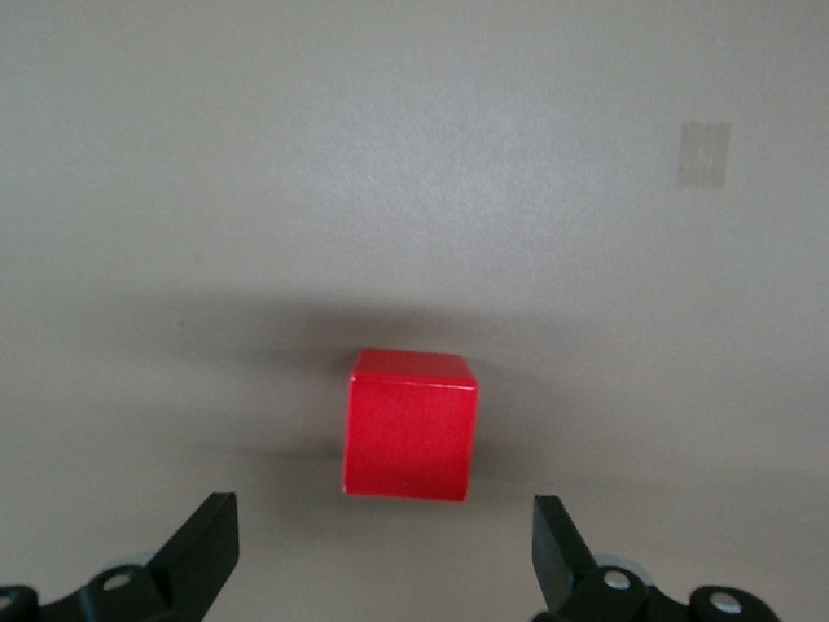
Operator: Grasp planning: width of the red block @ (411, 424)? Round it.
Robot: I'd say 5 centimeters.
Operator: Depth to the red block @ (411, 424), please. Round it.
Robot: Approximately 19 centimeters.
